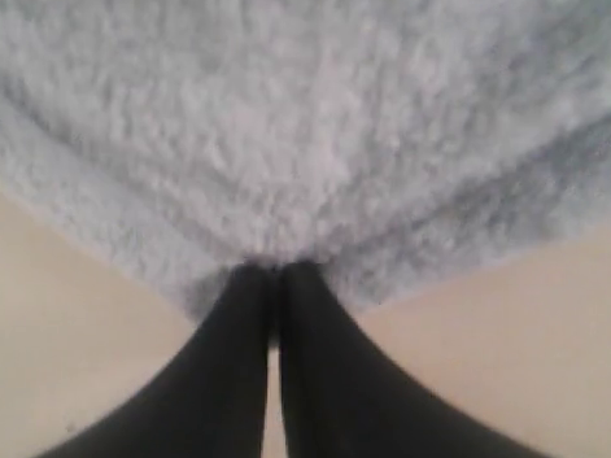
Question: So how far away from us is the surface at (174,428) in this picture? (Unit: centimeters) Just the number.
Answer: 6.5

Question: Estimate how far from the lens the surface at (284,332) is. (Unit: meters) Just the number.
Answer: 0.105

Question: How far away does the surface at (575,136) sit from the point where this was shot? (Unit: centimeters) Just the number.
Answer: 9.8

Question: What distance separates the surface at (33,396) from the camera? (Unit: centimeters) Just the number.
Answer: 16.7

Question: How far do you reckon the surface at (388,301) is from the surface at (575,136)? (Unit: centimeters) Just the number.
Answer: 4.5

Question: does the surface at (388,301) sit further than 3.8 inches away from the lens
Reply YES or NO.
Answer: YES

